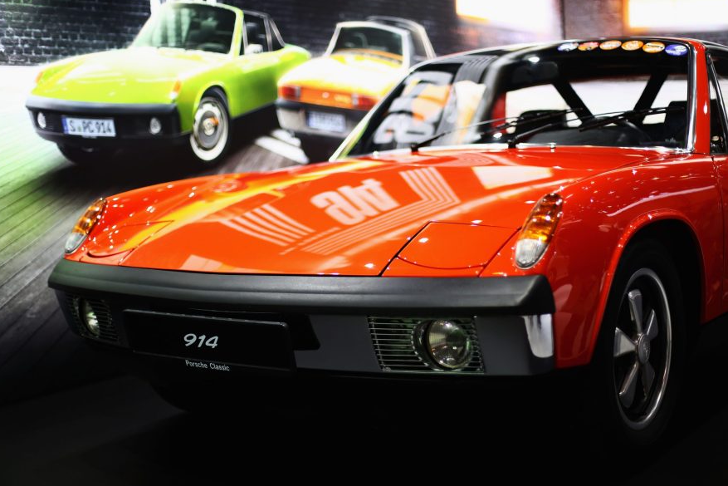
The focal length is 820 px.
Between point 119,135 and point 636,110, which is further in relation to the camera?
point 119,135

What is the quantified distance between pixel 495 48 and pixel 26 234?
2.26 m

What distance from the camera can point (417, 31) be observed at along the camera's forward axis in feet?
18.1

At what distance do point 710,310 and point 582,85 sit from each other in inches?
50.3

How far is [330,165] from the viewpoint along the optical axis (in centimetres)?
292

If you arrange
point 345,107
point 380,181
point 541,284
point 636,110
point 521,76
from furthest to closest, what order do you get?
point 345,107, point 521,76, point 636,110, point 380,181, point 541,284

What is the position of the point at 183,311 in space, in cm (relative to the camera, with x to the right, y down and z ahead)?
(-46, 18, 210)

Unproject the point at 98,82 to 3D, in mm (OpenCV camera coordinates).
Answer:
(-1294, -780, 4004)

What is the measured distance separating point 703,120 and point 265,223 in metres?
1.60

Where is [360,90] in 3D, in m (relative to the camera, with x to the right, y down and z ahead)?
(-0.02, -0.96, 5.17)

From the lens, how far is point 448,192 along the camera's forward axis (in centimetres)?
222

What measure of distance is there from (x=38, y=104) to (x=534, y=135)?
229cm

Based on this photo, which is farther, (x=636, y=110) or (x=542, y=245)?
(x=636, y=110)

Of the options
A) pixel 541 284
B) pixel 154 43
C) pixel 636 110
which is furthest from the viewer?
pixel 154 43

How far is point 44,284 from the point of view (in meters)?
3.76

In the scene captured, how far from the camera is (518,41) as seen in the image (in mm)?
6067

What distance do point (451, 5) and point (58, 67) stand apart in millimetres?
2887

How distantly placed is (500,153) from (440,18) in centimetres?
315

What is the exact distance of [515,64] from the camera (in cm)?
347

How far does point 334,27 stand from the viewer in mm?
5126

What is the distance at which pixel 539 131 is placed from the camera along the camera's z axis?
9.82ft

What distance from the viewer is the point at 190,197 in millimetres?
2611
